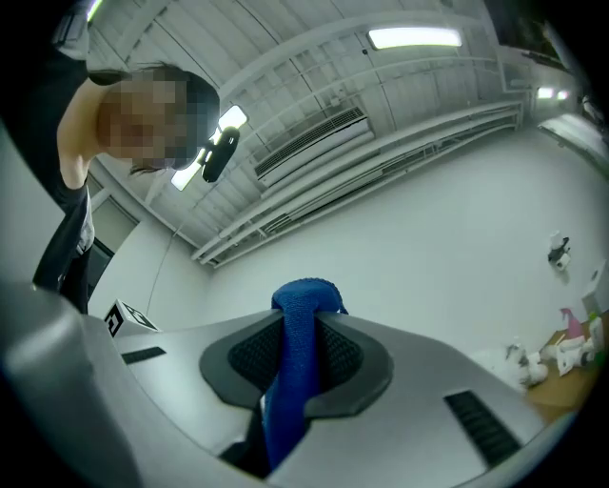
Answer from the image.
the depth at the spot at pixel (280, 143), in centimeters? It's 141.7cm away.
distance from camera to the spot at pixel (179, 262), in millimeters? Around 1981mm.
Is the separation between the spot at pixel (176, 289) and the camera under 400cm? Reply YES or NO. YES
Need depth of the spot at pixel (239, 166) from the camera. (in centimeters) Approximately 154.3cm.
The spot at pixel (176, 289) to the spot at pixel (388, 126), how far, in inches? Around 144.5in, point to point.
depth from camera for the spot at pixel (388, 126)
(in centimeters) It's about 125.2cm away.
